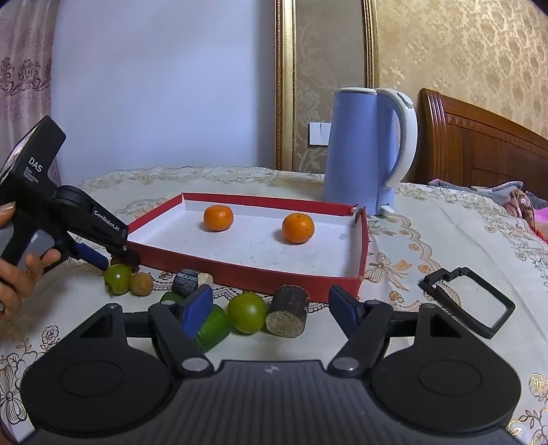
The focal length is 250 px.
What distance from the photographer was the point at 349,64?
82.9 cm

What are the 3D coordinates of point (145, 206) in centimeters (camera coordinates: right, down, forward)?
(-26.5, -4.5, 49.5)

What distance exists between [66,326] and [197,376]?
0.251 metres

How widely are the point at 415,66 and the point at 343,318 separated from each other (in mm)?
1230

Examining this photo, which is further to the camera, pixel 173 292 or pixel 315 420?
pixel 173 292

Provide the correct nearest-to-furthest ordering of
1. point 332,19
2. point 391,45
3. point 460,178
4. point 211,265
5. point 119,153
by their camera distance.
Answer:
1. point 211,265
2. point 332,19
3. point 391,45
4. point 460,178
5. point 119,153

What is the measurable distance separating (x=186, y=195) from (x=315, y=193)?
27.9 cm

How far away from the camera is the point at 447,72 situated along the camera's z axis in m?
0.833

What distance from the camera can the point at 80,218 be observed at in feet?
0.587

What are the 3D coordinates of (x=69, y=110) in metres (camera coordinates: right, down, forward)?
(-1.088, -0.632, 0.943)

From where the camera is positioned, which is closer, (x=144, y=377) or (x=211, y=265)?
(x=144, y=377)

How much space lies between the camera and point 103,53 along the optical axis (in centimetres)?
83.9

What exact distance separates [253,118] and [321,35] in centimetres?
46.2

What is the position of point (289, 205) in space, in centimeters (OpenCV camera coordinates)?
(3.0, -3.6, 41.7)

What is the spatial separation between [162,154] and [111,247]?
98.0 centimetres

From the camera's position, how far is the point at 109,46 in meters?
0.827

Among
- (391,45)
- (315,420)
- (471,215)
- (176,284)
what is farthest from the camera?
(391,45)

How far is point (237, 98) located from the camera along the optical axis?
0.976 m

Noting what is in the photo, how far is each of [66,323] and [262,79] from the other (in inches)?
41.54

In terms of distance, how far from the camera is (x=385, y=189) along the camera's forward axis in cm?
43.1

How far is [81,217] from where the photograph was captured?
7.06 inches

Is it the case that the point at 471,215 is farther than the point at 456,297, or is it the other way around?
the point at 471,215

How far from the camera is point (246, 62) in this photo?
907 millimetres
